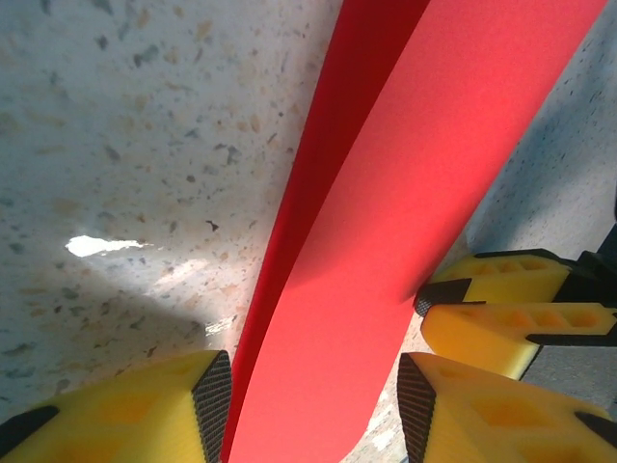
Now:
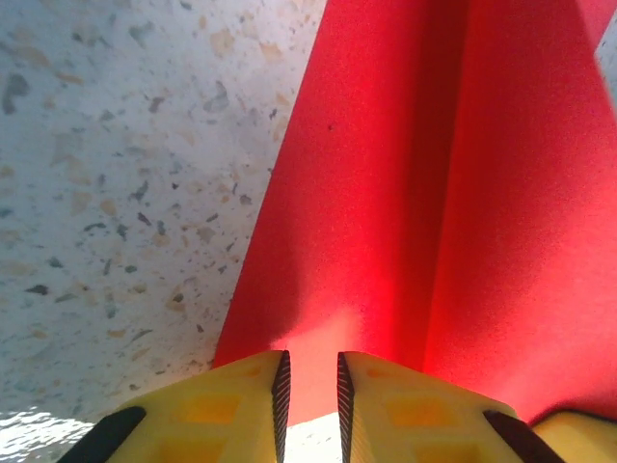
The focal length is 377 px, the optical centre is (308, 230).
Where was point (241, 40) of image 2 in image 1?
[206, 293]
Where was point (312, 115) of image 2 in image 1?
[264, 307]
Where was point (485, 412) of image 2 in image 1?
on the gripper
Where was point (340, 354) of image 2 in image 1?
on the gripper
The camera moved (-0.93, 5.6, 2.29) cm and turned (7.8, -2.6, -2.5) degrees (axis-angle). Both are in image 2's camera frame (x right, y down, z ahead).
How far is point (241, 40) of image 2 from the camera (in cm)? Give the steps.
Match in image 1: (206, 293)
Lens distortion: small
Without the rotation = (206, 293) rotated by (-7.8, 2.6, 2.5) degrees = (217, 342)
Parallax in y = 342 − 40 = 302 px
Pixels from centre = 342 − 230 = 112 px
Depth = (focal length × move down − pixels from centre × move ahead) ÷ parallax = (377 × 5.6 − 112 × 2.29) ÷ 302 = (2111.2 − 256.48) ÷ 302 = 1854.72 ÷ 302 = 6.1 cm
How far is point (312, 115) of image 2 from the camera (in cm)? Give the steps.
Match in image 1: (264, 307)
Lens distortion: small
Without the rotation = (264, 307) rotated by (-7.8, 2.6, 2.5) degrees = (275, 360)
Parallax in y = 360 − 115 = 245 px
Pixels from centre = 360 − 230 = 130 px
Depth = (focal length × move down − pixels from centre × move ahead) ÷ parallax = (377 × 5.6 − 130 × 2.29) ÷ 245 = (2111.2 − 297.7) ÷ 245 = 1813.5 ÷ 245 = 7.4 cm
